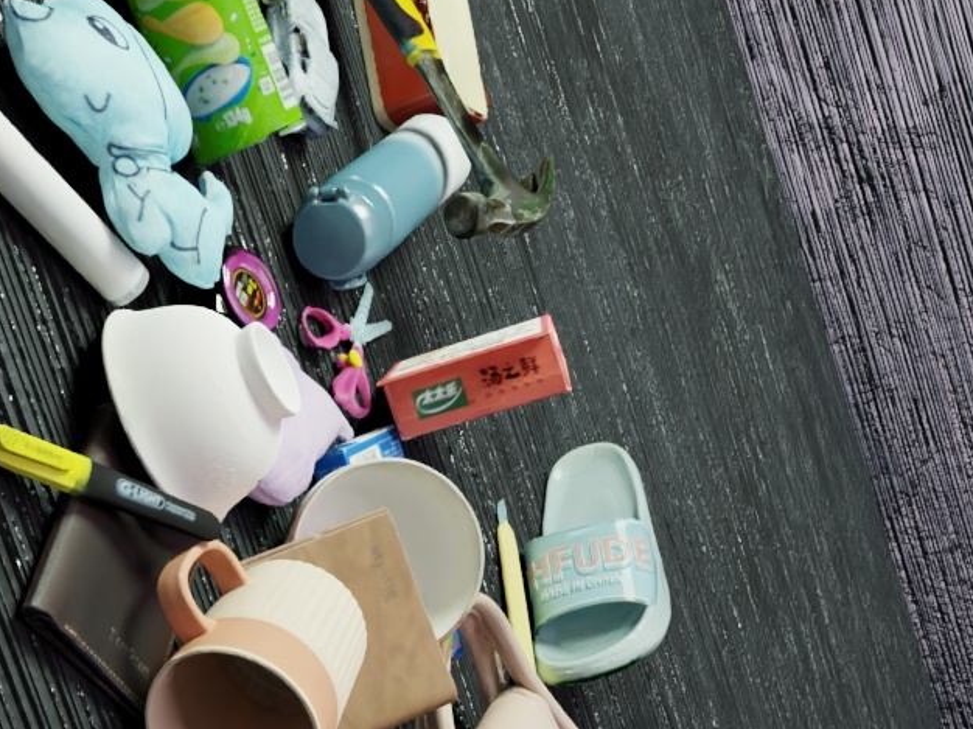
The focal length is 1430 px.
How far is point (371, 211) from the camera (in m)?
0.939
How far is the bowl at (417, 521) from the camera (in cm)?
81.4
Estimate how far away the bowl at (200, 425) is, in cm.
70.4
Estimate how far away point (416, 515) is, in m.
0.878
